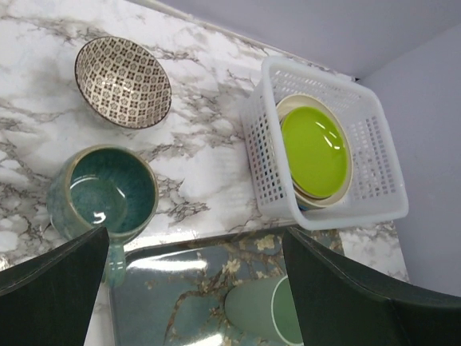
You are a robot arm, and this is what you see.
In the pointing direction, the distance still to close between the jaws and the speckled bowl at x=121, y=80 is 299 millimeters.
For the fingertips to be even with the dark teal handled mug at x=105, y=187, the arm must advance 164 millimeters.
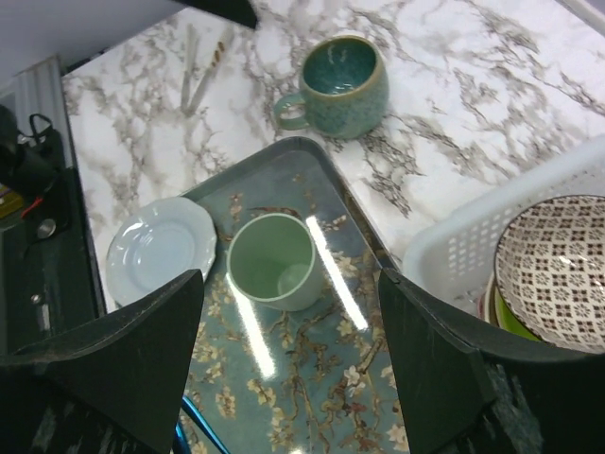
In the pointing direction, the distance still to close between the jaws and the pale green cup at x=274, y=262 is 141 millimeters.
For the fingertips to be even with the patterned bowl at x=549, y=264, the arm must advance 86 millimeters.
